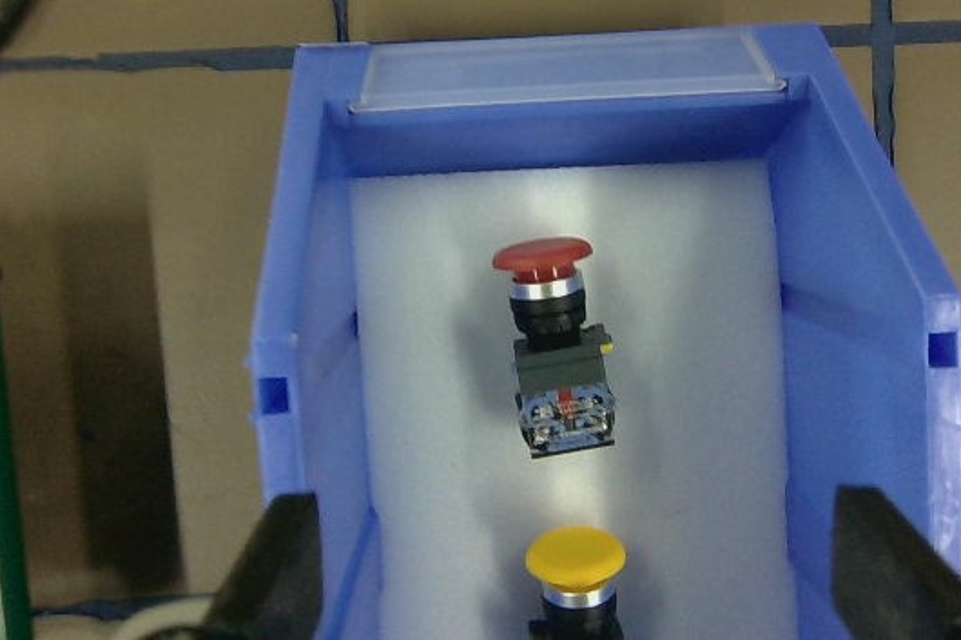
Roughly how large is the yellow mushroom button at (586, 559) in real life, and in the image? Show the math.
Actual size ≈ 3.9 cm
Edges: (526, 559), (624, 559)
Apparent size = 624 − 526 = 98 px
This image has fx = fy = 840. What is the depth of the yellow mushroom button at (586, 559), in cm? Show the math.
Distance from the camera = focal length × actual size / apparent size = 840 × 3.9 / 98 = 33.4 cm
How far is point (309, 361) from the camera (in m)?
0.258
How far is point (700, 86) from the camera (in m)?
0.318
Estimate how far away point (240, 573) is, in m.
0.118
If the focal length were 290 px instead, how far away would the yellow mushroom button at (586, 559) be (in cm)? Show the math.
Distance from the camera = focal length × actual size / apparent size = 290 × 3.9 / 98 = 11.5 cm
